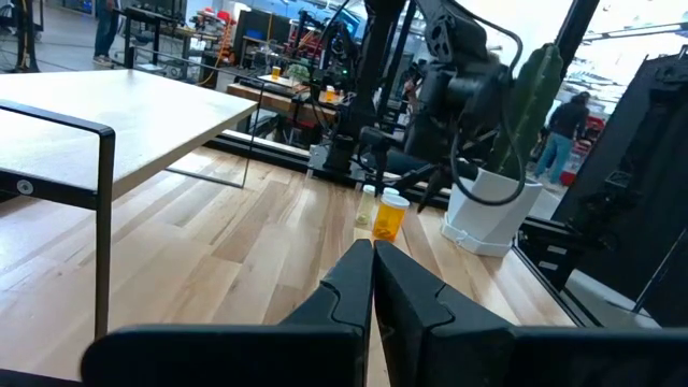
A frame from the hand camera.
depth separation pixel [275, 281] to pixel [542, 320] (centimeters) = 7
pixel [395, 346] distance to camera (centimeters) = 8
distance camera to pixel [531, 297] (centimeters) = 51
depth at pixel [83, 83] (centimeters) = 37
closer to camera (pixel [218, 244] vs pixel [522, 280]) = pixel [218, 244]
